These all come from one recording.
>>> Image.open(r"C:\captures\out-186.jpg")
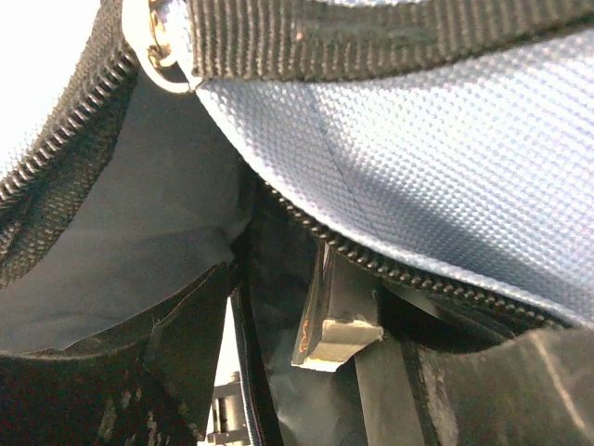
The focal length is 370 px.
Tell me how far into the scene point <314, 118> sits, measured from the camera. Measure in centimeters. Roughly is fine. Roughly 7 cm
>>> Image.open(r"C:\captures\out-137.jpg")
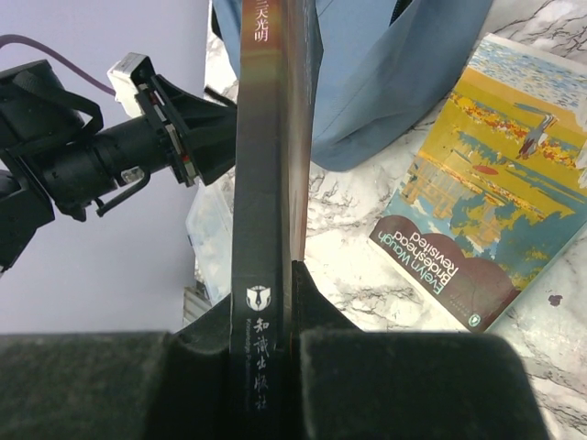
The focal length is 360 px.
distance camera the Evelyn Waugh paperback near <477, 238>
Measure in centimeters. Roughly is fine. Roughly 27 cm
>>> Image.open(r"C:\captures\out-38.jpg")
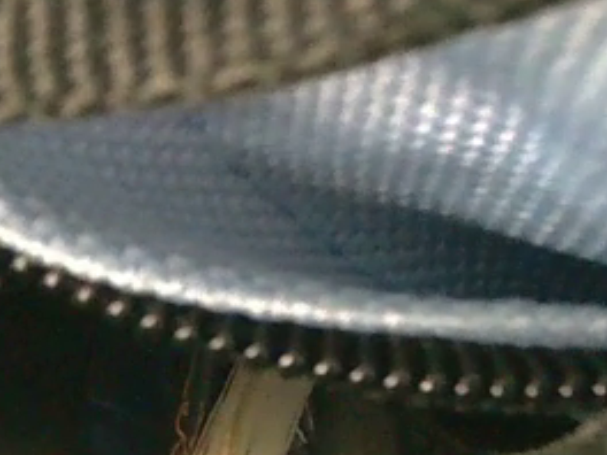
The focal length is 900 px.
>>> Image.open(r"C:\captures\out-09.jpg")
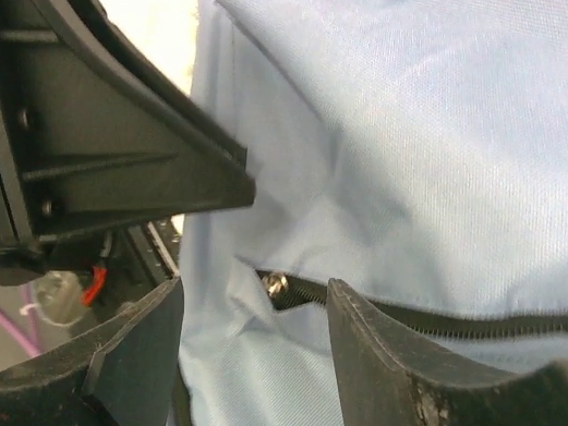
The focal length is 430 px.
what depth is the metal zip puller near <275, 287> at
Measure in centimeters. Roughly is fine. Roughly 18 cm
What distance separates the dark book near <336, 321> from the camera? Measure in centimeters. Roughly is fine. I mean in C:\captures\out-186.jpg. Roughly 9 cm
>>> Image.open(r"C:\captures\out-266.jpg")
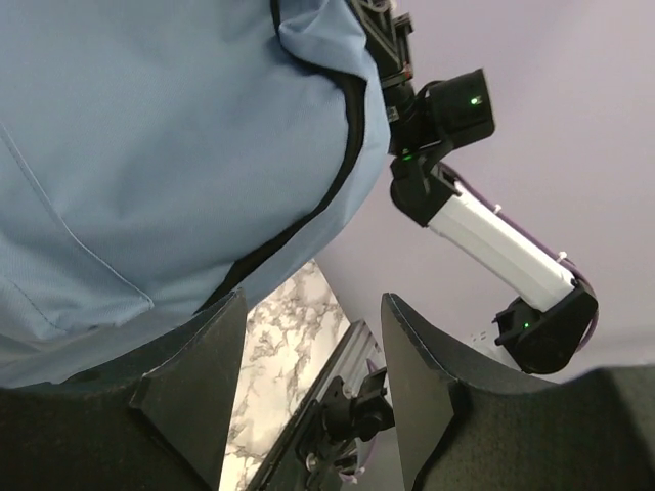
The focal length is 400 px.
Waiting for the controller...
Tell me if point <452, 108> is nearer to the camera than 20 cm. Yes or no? No
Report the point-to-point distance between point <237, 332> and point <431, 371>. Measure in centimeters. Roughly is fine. Roughly 8 cm
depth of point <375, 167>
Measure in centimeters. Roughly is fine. Roughly 29 cm
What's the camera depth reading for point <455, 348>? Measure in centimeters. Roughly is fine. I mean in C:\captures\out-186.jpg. Roughly 6 cm
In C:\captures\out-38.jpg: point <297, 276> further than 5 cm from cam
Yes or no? Yes
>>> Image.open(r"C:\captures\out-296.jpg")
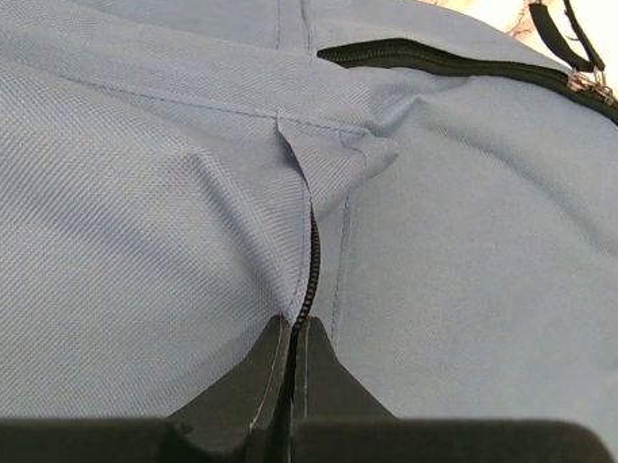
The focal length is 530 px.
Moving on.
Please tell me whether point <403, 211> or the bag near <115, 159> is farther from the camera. Point <403, 211>
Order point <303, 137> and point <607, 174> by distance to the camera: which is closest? Point <303, 137>
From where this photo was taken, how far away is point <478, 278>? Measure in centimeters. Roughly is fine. Roughly 23 cm
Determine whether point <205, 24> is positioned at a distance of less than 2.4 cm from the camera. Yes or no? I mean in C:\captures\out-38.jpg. No
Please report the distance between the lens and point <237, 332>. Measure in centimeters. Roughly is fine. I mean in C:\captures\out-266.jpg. Roughly 13 cm
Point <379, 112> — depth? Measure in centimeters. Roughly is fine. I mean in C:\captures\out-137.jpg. Roughly 30 cm
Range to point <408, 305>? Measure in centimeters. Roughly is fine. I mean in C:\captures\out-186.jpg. Roughly 10 cm
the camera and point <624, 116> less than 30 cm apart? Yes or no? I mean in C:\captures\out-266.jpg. No
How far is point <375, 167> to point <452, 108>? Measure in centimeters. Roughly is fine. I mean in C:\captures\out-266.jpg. Roughly 16 cm
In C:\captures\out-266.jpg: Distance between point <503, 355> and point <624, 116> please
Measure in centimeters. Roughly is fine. Roughly 48 cm
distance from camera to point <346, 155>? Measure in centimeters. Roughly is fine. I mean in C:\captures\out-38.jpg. Roughly 7 cm
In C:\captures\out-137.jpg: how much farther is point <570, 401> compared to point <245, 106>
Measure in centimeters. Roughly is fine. Roughly 15 cm
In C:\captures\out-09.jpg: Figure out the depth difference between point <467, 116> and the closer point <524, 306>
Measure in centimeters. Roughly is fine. Roughly 2 cm
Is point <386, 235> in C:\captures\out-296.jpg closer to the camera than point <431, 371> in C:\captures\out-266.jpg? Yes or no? No
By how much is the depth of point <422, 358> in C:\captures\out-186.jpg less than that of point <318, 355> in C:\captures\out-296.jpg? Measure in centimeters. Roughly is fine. 5 cm
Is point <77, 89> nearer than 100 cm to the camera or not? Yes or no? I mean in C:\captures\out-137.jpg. Yes
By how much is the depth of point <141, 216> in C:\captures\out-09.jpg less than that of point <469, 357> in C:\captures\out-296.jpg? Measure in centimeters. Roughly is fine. 8 cm
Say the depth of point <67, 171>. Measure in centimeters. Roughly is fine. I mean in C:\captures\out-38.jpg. Roughly 6 cm
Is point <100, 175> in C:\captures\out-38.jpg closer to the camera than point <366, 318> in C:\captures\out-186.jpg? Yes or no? Yes
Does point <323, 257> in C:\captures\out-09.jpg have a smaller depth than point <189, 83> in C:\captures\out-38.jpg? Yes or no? No
